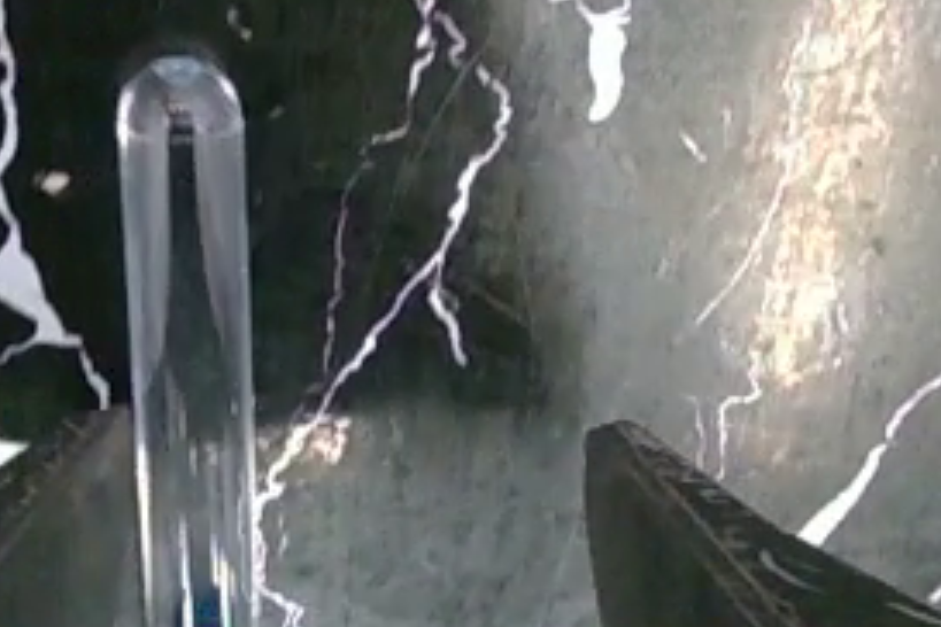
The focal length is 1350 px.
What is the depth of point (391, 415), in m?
0.156
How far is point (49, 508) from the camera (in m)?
0.115
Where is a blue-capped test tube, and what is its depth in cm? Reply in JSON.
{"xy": [180, 129], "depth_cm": 13.9}
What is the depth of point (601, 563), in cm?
13.7
